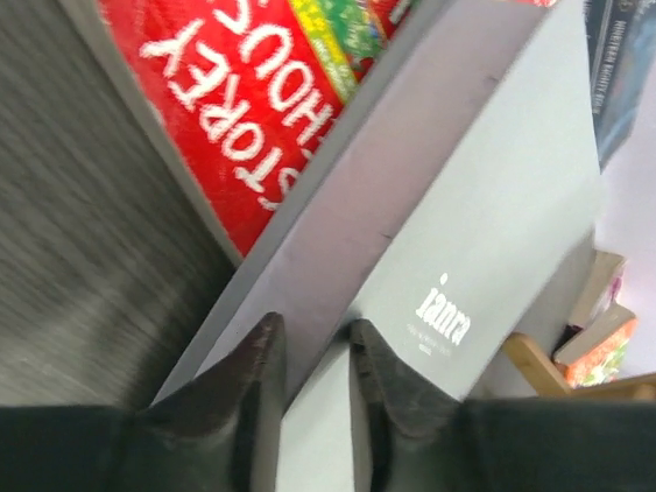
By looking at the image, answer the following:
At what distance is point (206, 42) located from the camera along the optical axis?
0.123m

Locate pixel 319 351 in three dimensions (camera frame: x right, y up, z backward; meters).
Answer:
(-0.002, -0.029, -0.137)

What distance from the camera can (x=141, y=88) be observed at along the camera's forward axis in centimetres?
11.6

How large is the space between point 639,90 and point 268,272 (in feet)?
1.533

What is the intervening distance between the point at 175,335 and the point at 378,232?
7.9 centimetres

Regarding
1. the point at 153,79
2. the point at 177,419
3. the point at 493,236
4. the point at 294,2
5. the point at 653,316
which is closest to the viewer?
the point at 177,419

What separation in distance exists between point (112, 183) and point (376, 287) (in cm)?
7.9

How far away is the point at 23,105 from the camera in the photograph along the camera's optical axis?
116 mm

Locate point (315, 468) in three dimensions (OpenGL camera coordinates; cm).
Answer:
(-0.4, -7.3, -16.3)

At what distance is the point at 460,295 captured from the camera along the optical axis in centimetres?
19.2

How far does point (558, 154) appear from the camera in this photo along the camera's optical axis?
0.198 metres

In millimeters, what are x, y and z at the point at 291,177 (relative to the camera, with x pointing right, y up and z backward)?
(-12, 22, -162)

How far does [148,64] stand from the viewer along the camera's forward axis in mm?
114

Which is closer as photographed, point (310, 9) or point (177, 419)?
point (177, 419)

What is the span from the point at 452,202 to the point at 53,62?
11.2cm

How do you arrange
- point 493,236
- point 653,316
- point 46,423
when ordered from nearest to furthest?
point 46,423, point 493,236, point 653,316

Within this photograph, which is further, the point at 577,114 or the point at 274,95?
the point at 577,114

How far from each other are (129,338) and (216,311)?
0.028 metres

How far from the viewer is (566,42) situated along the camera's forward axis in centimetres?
16.0

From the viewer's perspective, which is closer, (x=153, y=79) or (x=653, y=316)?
(x=153, y=79)

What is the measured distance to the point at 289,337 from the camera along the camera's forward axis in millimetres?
141

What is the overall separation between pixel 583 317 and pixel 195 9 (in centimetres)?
69.6

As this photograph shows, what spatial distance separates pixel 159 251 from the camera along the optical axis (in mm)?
155
